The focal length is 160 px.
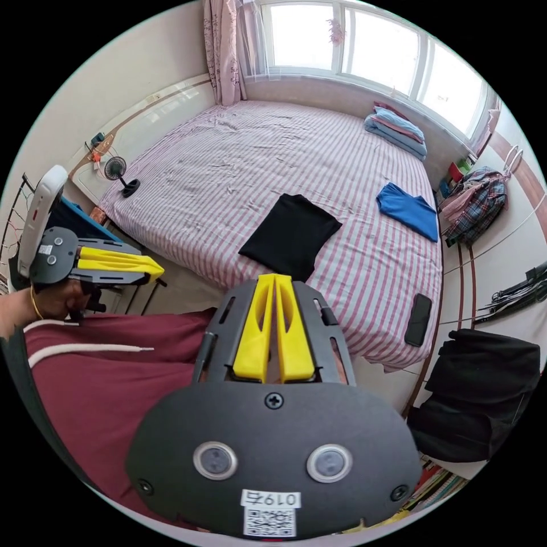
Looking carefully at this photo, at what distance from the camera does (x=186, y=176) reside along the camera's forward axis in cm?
77.9

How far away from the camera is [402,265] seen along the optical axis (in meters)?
0.51

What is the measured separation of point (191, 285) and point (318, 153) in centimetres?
130.9

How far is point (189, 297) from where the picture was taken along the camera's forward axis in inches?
46.03

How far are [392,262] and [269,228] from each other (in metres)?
0.49

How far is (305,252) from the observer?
533mm

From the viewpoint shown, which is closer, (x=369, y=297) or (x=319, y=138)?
(x=369, y=297)

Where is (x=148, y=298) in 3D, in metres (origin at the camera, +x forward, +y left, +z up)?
(1.166, 1.146, -0.189)

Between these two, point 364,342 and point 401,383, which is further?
point 401,383

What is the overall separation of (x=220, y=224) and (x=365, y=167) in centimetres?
88.0

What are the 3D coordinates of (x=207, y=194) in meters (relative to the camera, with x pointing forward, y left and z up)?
(0.709, 0.345, 0.419)

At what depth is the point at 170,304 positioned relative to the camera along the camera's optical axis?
1149 millimetres

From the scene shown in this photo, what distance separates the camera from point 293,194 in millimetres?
665

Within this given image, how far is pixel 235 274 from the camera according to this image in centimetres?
55.8

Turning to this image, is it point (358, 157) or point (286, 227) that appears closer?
point (286, 227)

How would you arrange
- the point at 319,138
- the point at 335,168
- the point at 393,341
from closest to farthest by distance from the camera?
the point at 393,341 → the point at 335,168 → the point at 319,138

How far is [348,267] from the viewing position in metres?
0.53

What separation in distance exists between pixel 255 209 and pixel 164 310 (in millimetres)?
1125

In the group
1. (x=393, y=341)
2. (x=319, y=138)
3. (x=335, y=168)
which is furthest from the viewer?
(x=319, y=138)

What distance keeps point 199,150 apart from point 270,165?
0.63m

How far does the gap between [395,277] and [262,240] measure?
20.32 inches

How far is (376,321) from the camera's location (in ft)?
1.51

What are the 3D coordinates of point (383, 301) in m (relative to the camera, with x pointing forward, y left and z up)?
(0.482, -0.378, -0.083)
